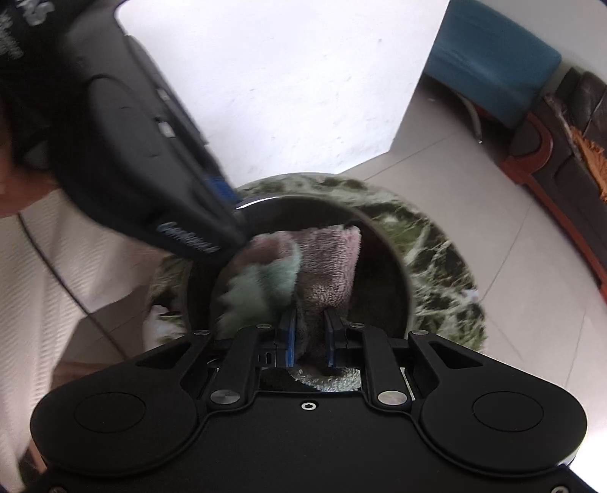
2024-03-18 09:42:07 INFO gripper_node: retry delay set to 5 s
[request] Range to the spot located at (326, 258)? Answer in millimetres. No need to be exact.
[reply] It's about 145 millimeters away.
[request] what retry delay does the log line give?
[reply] the retry delay is 5 s.
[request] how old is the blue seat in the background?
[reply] i can't tell its age from a photo.
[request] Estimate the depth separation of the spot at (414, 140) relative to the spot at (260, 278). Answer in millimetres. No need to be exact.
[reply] By about 1140 millimeters.
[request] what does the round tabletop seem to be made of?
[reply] it looks like green marble or a similar patterned stone.
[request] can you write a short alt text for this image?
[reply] a black gripper reaches toward small cloths in a dark round container on a round table.
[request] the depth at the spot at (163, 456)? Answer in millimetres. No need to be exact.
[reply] 36 millimeters from the camera.
